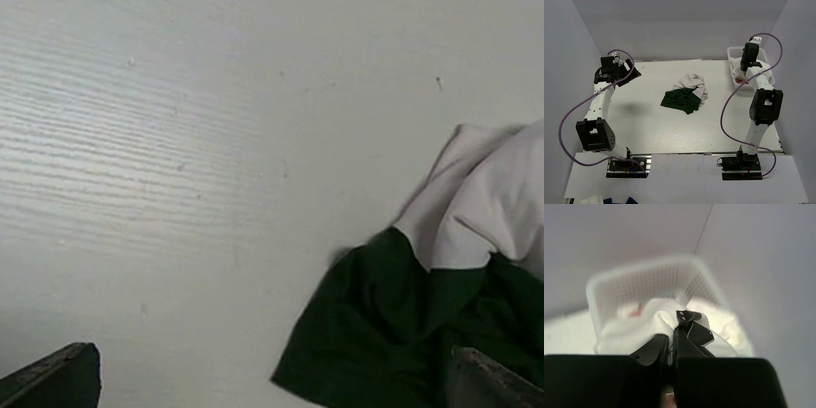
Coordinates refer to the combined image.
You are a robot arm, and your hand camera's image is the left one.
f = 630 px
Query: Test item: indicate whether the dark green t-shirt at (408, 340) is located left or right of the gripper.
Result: Hmm, right.
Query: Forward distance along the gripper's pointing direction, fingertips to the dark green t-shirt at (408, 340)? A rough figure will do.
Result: 15 centimeters.
